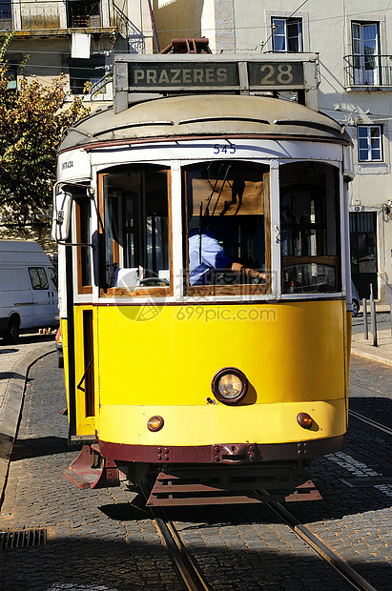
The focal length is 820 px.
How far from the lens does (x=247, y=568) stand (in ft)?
16.6

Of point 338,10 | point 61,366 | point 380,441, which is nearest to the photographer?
point 380,441

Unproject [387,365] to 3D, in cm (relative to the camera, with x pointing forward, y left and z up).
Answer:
(1499, -350, -128)

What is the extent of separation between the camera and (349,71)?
31.5 meters

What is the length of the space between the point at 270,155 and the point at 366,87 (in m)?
27.4

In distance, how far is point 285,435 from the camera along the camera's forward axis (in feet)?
18.8

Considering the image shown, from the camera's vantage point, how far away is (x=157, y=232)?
5.96m

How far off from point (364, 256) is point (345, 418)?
26094mm

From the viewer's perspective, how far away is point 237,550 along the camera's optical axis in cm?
541

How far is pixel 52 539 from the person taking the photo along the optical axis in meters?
5.86

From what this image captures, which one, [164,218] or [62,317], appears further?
[62,317]

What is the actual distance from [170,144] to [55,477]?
3.66 meters

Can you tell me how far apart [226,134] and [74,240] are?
1.70 m

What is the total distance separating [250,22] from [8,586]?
93.5 feet

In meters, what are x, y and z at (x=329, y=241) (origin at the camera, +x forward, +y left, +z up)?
(6.12, -0.99, 0.40)

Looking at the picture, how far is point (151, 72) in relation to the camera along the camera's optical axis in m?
6.57

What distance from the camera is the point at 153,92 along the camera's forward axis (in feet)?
21.4

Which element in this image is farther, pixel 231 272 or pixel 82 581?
pixel 231 272

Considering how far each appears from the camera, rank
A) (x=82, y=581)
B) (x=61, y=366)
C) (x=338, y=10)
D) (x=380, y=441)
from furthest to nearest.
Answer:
(x=338, y=10) → (x=61, y=366) → (x=380, y=441) → (x=82, y=581)

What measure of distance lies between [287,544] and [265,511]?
3.08ft

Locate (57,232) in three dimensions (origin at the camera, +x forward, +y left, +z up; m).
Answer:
(6.05, 1.02, 0.47)

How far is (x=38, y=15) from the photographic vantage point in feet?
106
